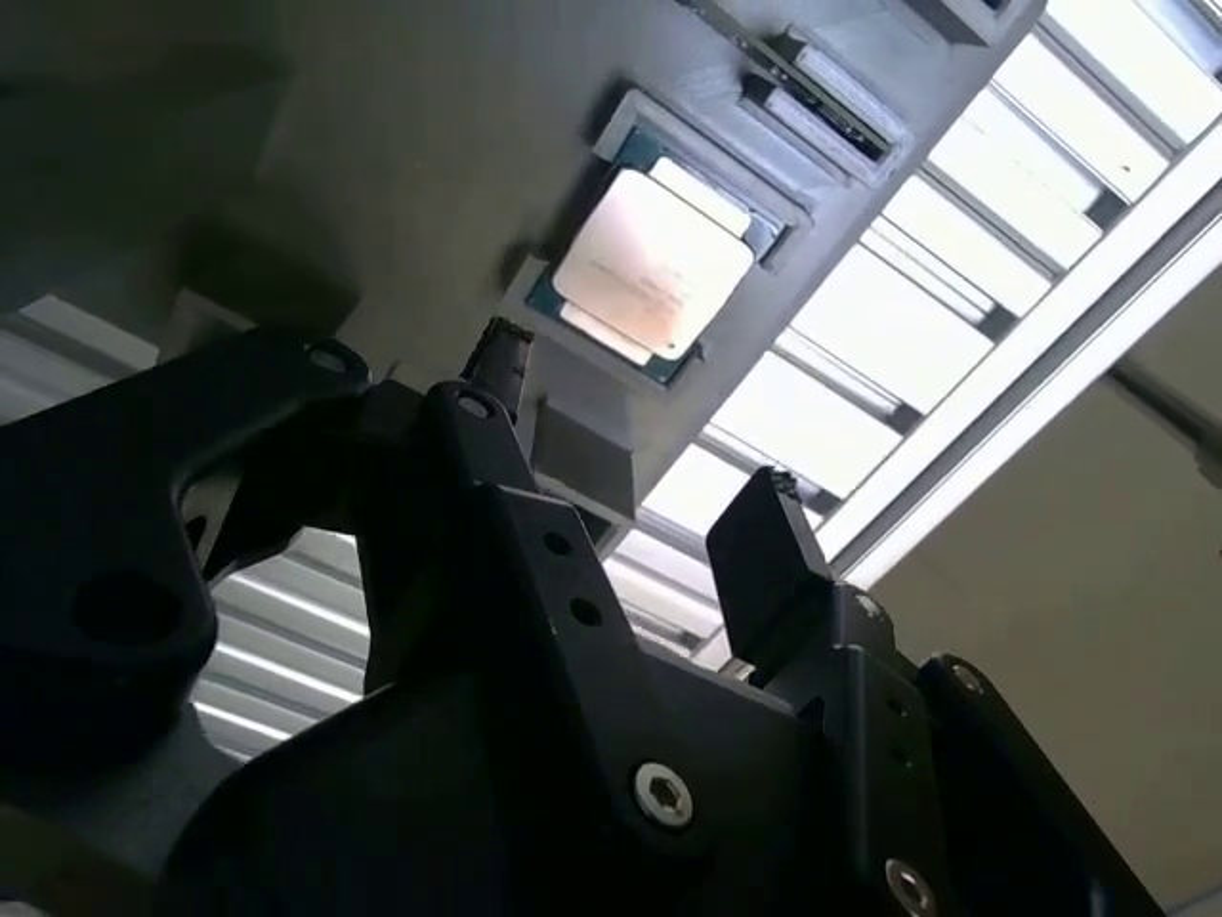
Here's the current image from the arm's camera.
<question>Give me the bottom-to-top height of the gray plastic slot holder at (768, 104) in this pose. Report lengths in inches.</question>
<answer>1 in</answer>
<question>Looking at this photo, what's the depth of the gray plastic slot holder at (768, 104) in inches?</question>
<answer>7 in</answer>
